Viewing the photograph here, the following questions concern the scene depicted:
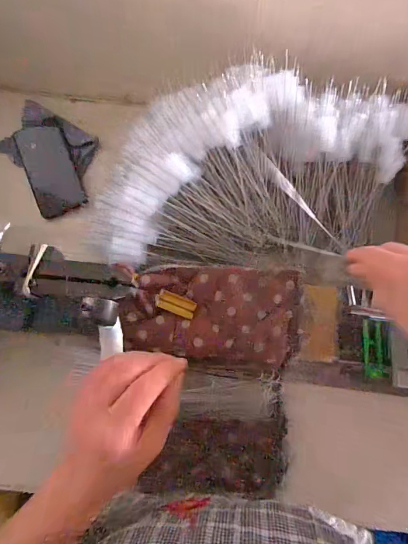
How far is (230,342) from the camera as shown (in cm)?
44.6

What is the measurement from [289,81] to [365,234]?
23.8cm

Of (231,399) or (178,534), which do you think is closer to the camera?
(178,534)

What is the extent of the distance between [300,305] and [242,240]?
124mm

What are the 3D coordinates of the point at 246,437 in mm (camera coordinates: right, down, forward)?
(54, 209, 433)

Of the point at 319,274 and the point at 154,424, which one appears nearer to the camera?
the point at 154,424

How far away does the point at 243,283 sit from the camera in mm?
449

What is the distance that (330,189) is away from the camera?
48.8 cm

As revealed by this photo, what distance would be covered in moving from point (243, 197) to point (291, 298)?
15.3cm

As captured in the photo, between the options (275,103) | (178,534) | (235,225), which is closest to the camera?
(178,534)

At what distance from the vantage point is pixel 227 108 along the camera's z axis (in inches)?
15.78

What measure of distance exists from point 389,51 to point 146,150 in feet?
1.431

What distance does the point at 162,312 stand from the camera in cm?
44.7

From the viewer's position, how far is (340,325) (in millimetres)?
467

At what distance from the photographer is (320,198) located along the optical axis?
1.613 ft

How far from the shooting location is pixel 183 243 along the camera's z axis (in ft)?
1.586

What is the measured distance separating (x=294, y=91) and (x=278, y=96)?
0.073ft

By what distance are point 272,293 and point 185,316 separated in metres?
0.117

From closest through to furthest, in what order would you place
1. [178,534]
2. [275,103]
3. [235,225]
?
[178,534]
[275,103]
[235,225]

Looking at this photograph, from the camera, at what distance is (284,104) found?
430 mm

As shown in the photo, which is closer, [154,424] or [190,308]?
[154,424]

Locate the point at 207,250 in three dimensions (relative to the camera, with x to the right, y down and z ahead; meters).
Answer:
(0.005, -0.030, 0.496)

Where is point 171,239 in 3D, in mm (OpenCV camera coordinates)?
(-44, -45, 474)
